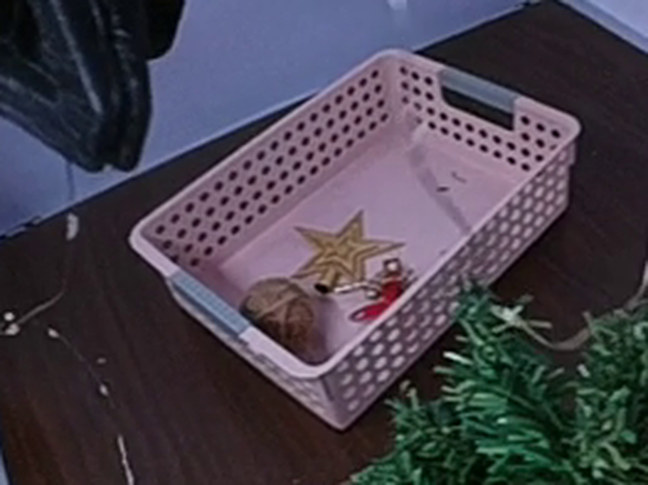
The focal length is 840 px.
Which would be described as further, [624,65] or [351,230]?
[624,65]

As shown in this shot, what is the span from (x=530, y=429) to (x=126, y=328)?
0.47 metres

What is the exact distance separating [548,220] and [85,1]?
548 mm

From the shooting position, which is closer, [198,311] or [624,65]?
[198,311]

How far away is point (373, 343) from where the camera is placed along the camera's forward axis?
0.52 m

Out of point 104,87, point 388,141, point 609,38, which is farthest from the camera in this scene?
point 609,38

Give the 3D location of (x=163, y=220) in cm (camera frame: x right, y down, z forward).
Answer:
(-12.2, -1.6, 63.1)

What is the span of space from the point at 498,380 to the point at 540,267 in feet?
1.30

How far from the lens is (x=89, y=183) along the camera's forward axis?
0.85 m

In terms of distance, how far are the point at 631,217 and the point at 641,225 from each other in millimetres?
11

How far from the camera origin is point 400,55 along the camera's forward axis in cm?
71.8

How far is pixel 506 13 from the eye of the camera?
89.8 centimetres

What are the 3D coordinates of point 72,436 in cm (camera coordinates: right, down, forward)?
(-18.9, 14.5, 59.8)

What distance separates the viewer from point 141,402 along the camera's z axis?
23.96 inches

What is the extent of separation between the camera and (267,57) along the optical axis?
34.18 inches

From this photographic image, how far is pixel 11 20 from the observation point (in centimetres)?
16.9

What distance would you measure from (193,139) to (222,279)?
10.22 inches

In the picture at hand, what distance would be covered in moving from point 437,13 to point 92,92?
2.777 ft

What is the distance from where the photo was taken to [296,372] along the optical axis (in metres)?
0.50

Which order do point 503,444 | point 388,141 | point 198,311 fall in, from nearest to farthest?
point 503,444 → point 198,311 → point 388,141

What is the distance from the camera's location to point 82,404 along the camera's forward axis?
2.026ft

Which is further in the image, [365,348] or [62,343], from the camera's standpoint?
[62,343]

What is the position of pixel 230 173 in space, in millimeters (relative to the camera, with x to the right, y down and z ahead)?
(-74, -54, 658)
